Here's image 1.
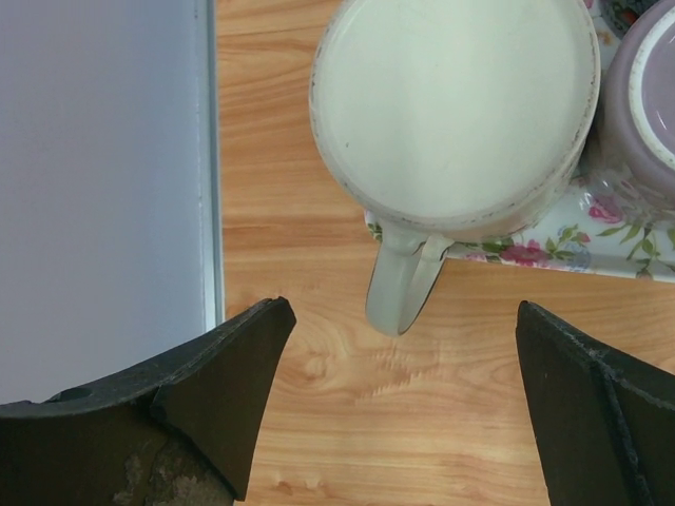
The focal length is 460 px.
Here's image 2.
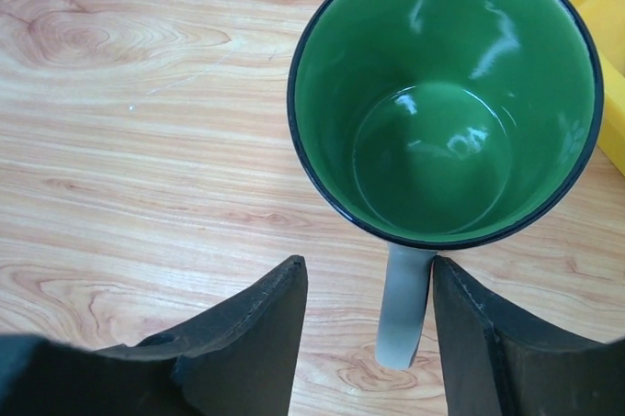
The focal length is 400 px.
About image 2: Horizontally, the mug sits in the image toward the right.
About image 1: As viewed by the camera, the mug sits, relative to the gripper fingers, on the right.
